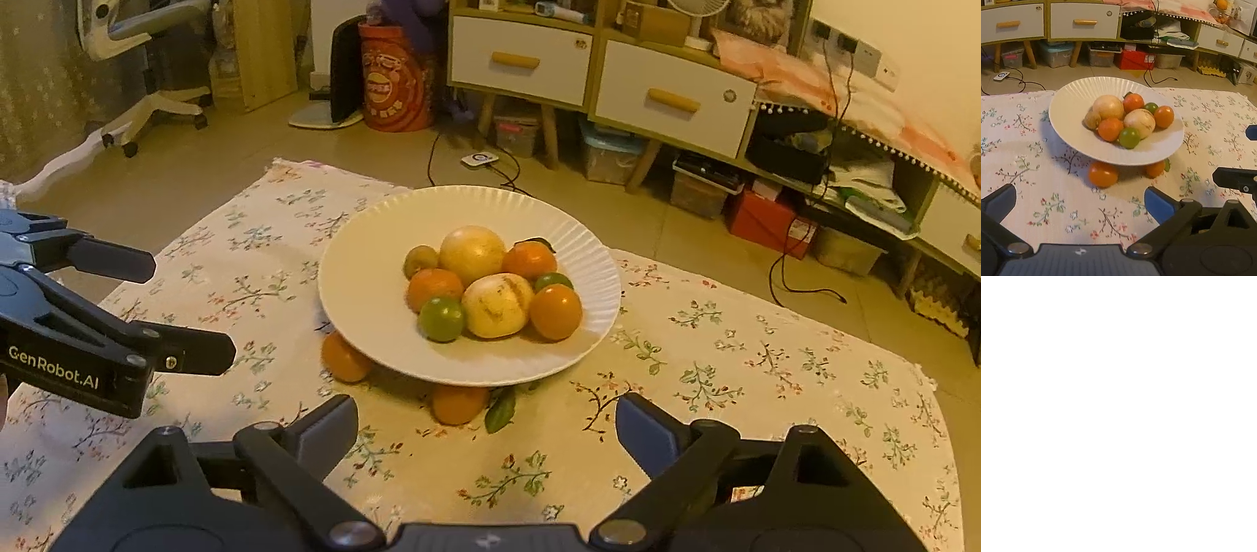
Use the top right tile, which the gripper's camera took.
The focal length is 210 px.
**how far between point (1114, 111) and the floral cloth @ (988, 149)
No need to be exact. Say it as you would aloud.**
Twenty centimetres.

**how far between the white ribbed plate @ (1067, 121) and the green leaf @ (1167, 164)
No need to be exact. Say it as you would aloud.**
Sixteen centimetres.

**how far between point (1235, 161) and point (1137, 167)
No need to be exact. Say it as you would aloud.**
Twenty centimetres.

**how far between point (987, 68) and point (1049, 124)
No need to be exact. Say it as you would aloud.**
Ninety-eight centimetres.

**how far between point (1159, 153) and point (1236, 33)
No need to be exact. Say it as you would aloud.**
One hundred forty-eight centimetres.

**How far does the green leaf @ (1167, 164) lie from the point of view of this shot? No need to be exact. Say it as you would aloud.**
Thirty-one centimetres.

